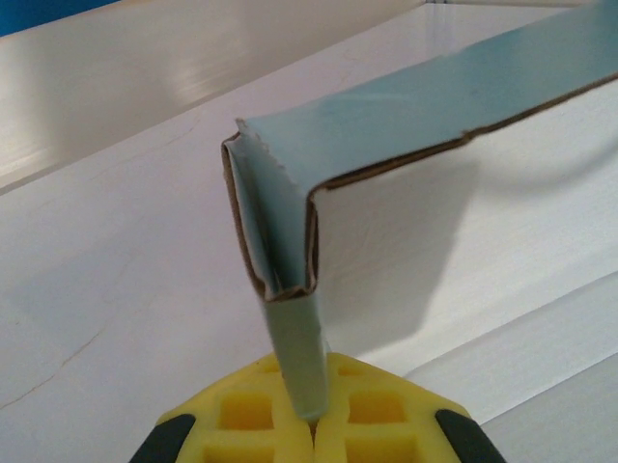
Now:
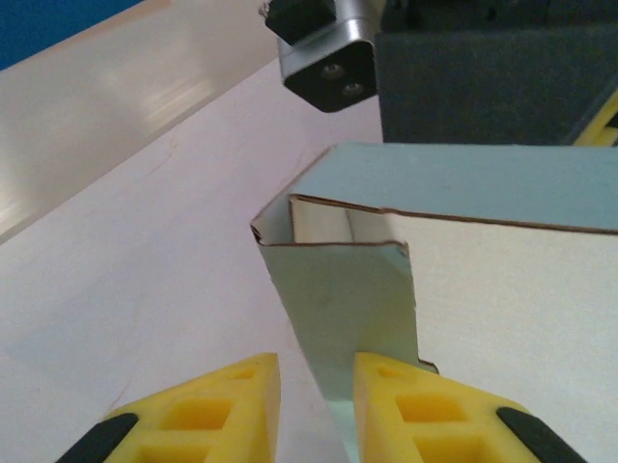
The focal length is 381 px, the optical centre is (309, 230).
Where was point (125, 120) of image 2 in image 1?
[157, 88]
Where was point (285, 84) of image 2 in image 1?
moved
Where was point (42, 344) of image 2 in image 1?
[31, 283]
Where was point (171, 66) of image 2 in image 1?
[211, 43]
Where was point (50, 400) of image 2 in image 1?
[26, 335]
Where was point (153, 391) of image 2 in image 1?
[122, 343]
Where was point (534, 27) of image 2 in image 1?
out of view
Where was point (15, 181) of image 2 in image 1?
[44, 130]
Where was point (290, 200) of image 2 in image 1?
moved
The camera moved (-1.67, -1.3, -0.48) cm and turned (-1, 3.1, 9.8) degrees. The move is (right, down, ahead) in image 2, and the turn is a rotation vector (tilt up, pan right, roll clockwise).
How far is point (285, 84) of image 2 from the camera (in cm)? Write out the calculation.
Match in image 1: it moved, so can't triangulate
Estimated depth ≈ 16.4 cm
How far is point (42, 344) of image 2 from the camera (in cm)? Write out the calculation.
Match in image 1: (31, 283)
Lens distortion: small
Corrected for the turn = (31, 283) rotated by (1, -3.1, -9.8) degrees = (12, 328)
Shift in x = 12 − 42 = -30 px
Pixels from centre = 12 − 309 = -297 px
Depth = (focal length × move right − pixels from centre × move ahead) / shift = (381 × (-1.67) − (-297) × (-0.48)) / (-30) = (-636.27 − 142.56) / (-30) = -778.83 / (-30) = 26.0 cm
